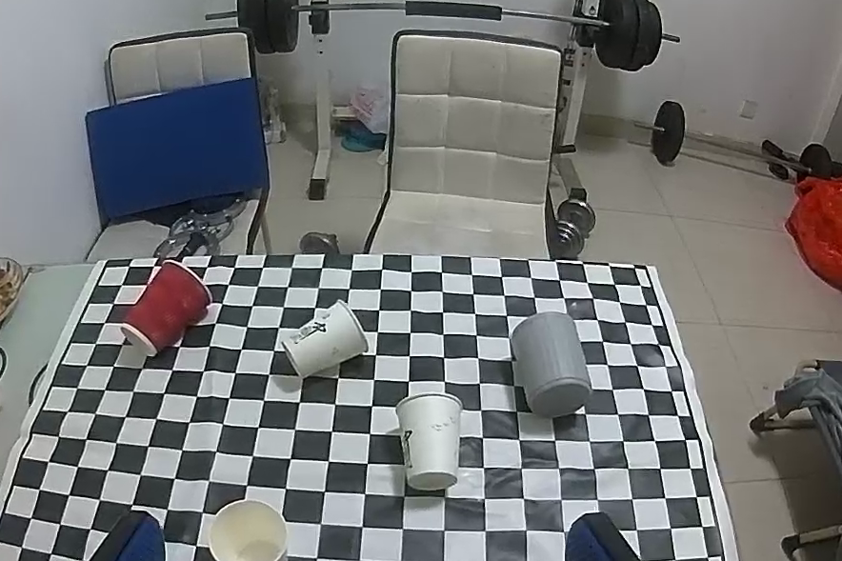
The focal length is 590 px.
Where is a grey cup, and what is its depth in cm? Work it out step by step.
Position in the image: (550, 366)
Edge pixels: (537, 313), (561, 415)
Size in the image = sqrt((561 - 537)^2 + (415 - 313)^2) = 105 px
True size ≈ 12.4 cm
Depth = focal length * true size / size in the image = 590 * 12.4 / 105 = 69.7 cm
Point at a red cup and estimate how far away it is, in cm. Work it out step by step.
Position in the image: (166, 303)
Edge pixels: (140, 348), (194, 273)
Size in the image = sqrt((194 - 140)^2 + (348 - 273)^2) = 92 px
True size ≈ 12.1 cm
Depth = focal length * true size / size in the image = 590 * 12.1 / 92 = 77.6 cm
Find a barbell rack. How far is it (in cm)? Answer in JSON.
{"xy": [453, 10], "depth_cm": 176.4}
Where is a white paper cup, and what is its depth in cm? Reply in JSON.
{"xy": [249, 546], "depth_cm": 51.7}
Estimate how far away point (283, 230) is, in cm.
199.9
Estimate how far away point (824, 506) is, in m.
1.271
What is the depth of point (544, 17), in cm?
182.5
